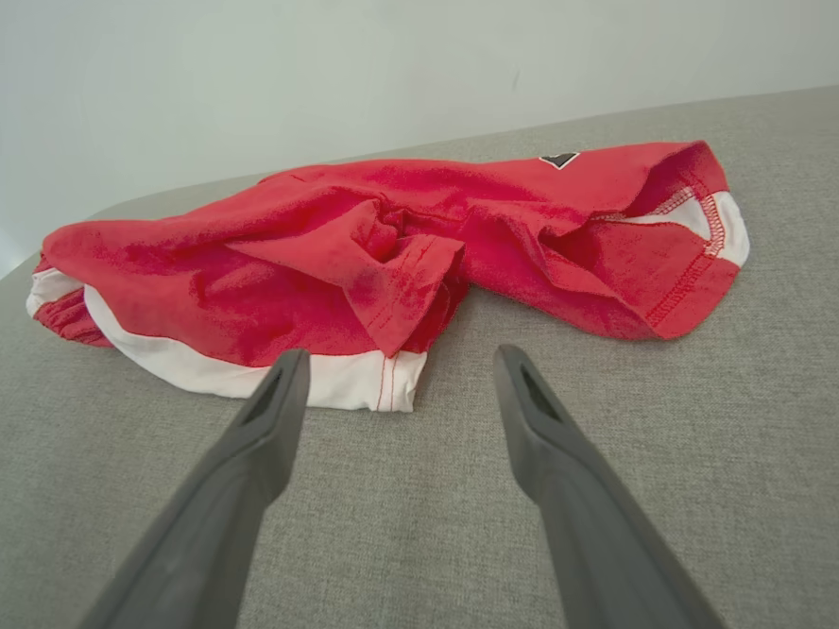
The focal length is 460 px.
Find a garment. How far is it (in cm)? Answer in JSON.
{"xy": [327, 264], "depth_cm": 19.2}
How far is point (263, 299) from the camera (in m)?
0.236
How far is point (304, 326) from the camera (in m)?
0.234
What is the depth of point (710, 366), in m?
0.175
